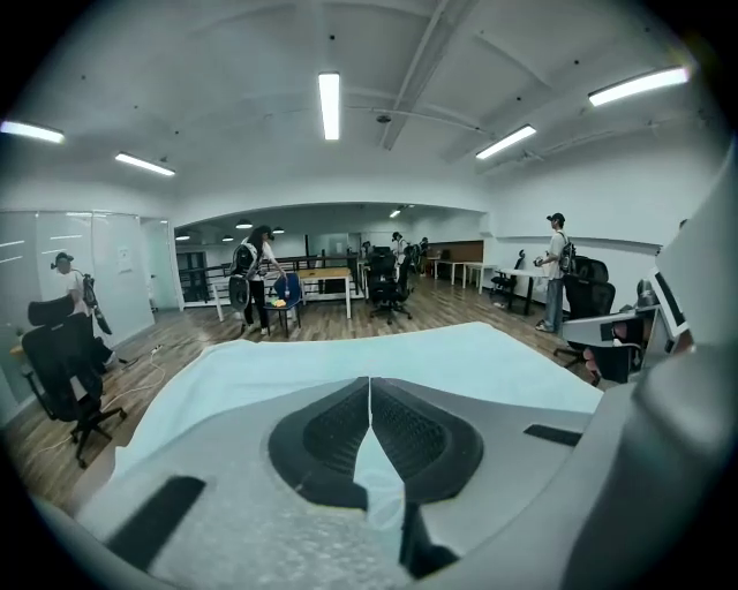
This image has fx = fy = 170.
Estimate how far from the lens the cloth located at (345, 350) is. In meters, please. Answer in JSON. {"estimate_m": 0.55}
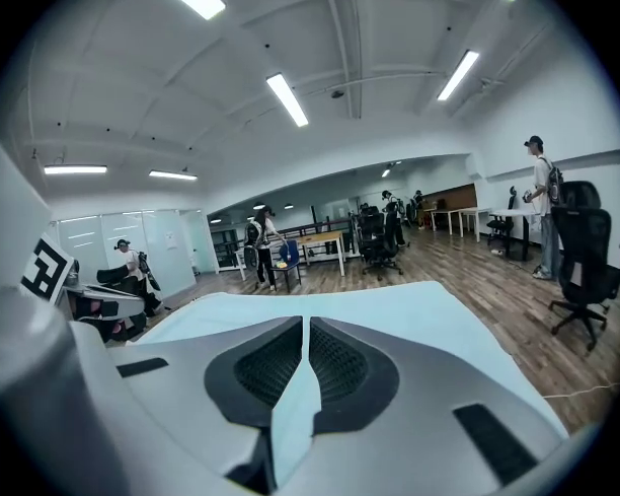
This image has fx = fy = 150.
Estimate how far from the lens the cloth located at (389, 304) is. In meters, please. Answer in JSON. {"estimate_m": 0.45}
